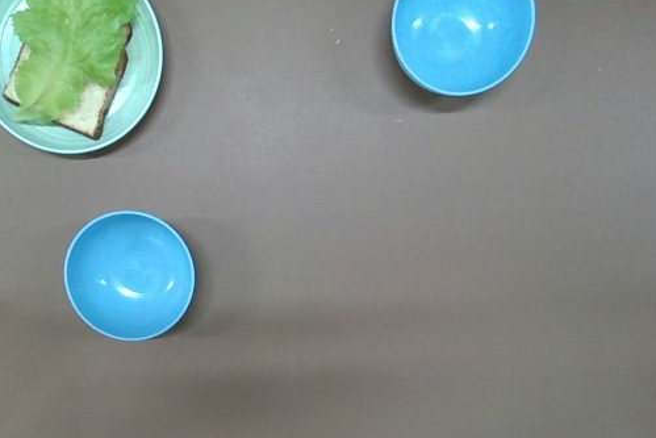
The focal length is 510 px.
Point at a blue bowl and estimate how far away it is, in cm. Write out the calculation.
Pixel: (463, 19)
Edge pixels: (391, 30), (533, 30)
Span in the image = 533 − 391 = 142 px
Real span ≈ 13.4 cm
Depth = focal length × real span / span in the image = 510 × 13.4 / 142 = 48.1 cm
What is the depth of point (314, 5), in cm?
52.7
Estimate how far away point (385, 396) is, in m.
0.592
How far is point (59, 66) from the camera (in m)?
0.509
